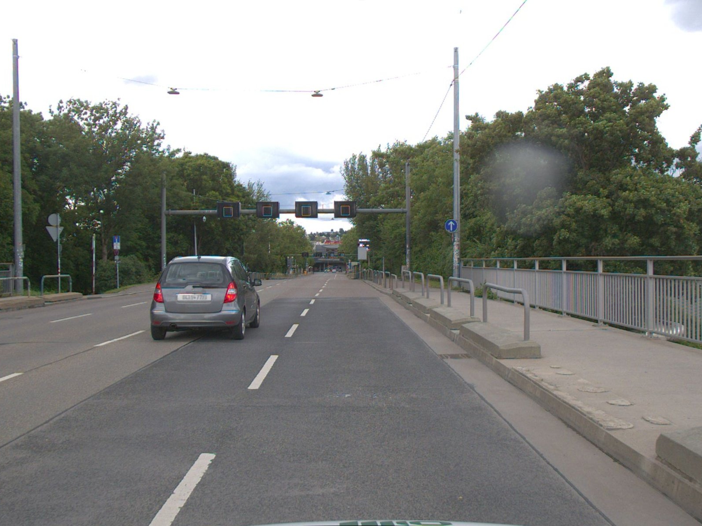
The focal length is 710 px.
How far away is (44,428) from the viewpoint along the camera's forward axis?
6466mm

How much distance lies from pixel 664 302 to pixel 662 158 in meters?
14.0

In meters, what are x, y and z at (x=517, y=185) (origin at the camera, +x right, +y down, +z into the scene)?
(6.35, -2.81, 26.93)

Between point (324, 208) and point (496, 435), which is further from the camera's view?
point (324, 208)

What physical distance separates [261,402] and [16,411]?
2.46 meters

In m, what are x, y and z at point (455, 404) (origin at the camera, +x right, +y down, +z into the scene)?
(1.10, 1.42, 7.46)

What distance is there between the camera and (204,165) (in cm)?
6979

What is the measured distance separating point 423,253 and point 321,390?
50.1 meters

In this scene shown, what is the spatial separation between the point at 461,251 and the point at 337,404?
94.8 feet

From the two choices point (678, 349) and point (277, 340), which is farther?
point (277, 340)

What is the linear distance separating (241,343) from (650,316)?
719 centimetres

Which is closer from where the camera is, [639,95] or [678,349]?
[678,349]

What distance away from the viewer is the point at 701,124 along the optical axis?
23284 mm

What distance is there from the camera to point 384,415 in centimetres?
698

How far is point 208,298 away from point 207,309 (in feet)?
0.57

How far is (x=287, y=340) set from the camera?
1370cm

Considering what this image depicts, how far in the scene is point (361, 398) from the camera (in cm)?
783

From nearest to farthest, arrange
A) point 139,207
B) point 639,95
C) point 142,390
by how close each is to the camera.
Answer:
point 142,390 → point 639,95 → point 139,207

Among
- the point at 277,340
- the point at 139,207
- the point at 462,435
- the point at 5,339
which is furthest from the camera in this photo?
the point at 139,207

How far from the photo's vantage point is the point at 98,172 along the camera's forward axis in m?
55.7

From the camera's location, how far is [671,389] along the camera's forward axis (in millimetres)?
7233

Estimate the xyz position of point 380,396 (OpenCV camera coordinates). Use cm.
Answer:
(33, 144, 796)

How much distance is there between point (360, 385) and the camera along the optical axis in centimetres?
871
